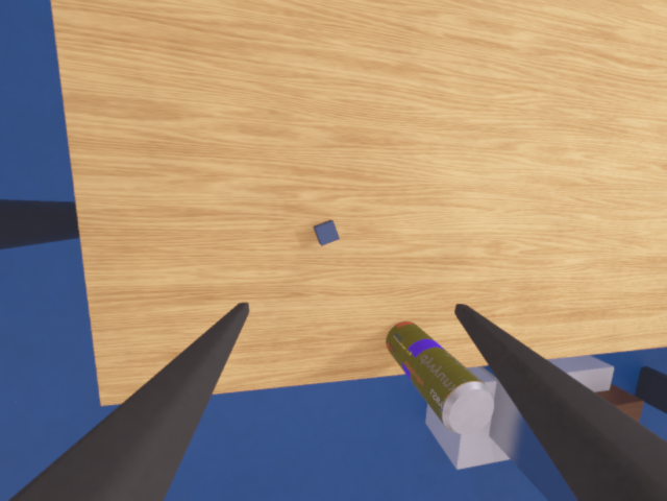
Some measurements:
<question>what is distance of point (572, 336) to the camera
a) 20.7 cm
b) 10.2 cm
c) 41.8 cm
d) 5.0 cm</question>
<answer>c) 41.8 cm</answer>
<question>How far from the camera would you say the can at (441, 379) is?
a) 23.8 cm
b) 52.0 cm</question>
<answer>a) 23.8 cm</answer>
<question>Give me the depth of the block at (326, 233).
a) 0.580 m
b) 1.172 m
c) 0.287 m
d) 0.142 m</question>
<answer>c) 0.287 m</answer>
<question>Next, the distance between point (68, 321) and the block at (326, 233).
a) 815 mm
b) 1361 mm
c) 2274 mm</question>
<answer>b) 1361 mm</answer>
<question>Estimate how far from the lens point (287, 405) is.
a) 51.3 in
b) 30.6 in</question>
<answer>a) 51.3 in</answer>
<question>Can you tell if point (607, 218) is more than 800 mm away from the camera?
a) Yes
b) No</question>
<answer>b) No</answer>
